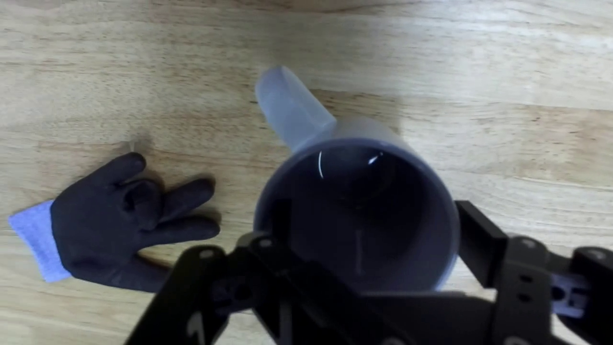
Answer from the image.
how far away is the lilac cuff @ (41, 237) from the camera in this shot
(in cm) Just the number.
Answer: 31.4
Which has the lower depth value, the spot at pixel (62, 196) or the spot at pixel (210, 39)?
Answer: spot at pixel (210, 39)
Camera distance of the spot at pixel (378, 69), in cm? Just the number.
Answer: 24.2
